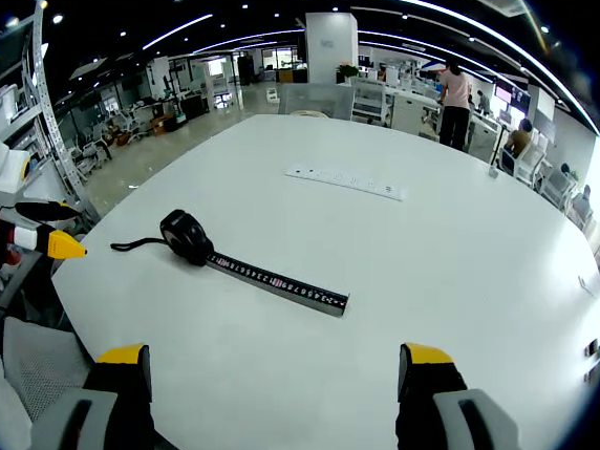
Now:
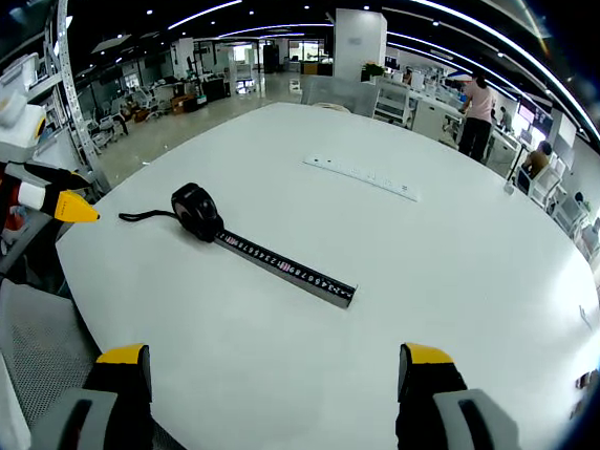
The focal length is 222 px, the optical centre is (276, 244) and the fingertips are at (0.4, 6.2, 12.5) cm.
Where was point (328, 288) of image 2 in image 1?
[321, 299]
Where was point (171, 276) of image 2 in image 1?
[167, 302]
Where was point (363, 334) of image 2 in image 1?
[359, 339]
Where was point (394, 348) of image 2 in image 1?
[394, 348]
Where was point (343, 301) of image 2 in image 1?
[336, 310]
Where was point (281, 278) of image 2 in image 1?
[274, 294]
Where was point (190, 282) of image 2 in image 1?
[186, 306]
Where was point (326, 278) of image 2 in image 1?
[319, 290]
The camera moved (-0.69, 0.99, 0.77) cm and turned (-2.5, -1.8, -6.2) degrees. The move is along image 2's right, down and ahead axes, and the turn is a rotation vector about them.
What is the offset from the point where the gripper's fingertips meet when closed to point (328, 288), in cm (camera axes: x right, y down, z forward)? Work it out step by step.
Match in image 1: (321, 299)
Lens distortion: small
Without the rotation = (321, 299) rotated by (2.5, 1.8, 6.2) degrees = (322, 294)
Disparity in x = 322 - 328 = -6 px, too small to triangulate
Depth by eye ≈ 28.0 cm
Right of the camera ≈ 6.8 cm
Down from the camera ≈ 5.8 cm
From the fingertips = (right, down, depth) - fingertips = (6.8, 5.8, 28.0) - (0.4, 6.2, 12.5) = (6.4, -0.4, 15.5) cm
Between the fingers? no
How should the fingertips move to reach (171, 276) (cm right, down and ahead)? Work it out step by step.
Match in image 1: (167, 302)
Lens distortion: too large to triangulate
Depth by eye ≈ 31.7 cm
Right of the camera ≈ -16.4 cm
Down from the camera ≈ 5.0 cm
From the fingertips = (right, down, depth) - fingertips = (-16.4, 5.0, 31.7) - (0.4, 6.2, 12.5) = (-16.8, -1.2, 19.2) cm
Between the fingers? no
